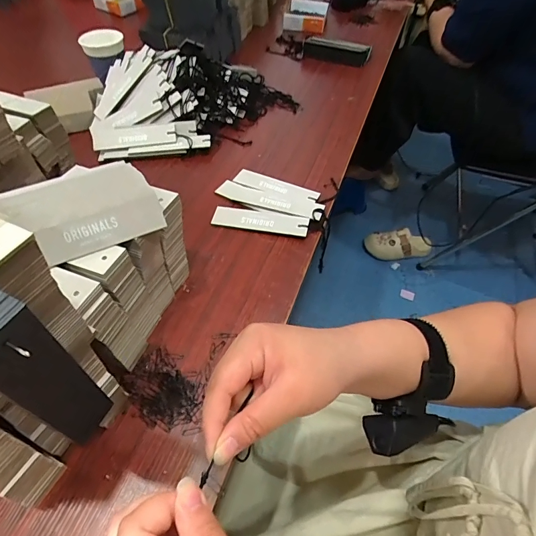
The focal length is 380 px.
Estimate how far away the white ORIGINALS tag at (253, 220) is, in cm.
49.9
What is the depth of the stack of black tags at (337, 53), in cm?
82.5
